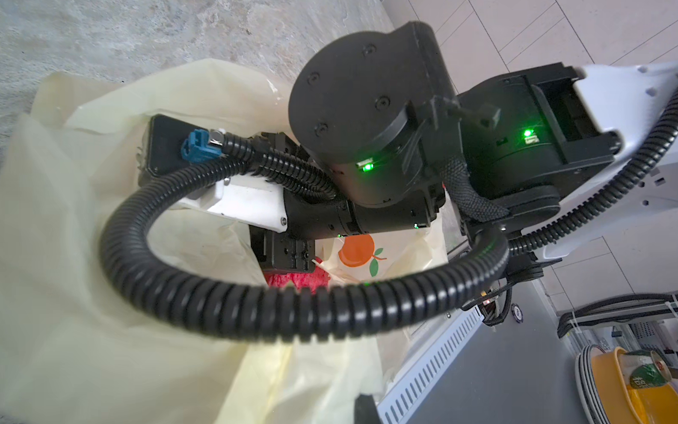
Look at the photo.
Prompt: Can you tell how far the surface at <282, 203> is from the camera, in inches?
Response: 8.1 inches.

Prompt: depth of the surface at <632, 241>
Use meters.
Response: 0.598 meters.

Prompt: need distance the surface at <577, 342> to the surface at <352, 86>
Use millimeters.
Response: 907 millimeters.

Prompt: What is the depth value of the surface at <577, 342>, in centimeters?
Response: 69.5 centimeters.

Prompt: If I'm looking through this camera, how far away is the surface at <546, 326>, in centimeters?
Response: 65.3 centimeters.

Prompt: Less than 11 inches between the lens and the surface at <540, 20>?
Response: No.

